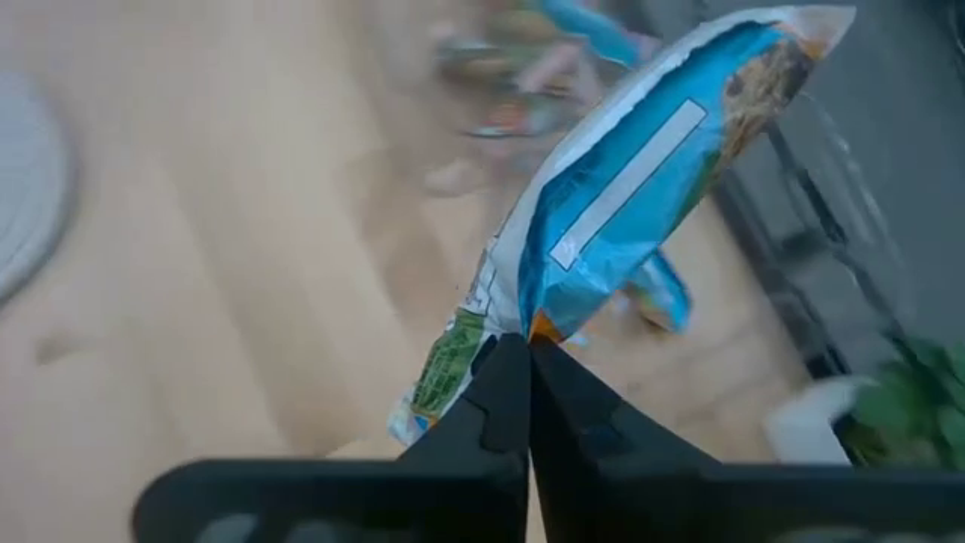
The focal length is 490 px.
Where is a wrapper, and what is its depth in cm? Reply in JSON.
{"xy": [631, 168], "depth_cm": 10.6}
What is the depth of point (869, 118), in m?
0.38
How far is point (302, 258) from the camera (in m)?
0.31
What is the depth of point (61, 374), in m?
0.26
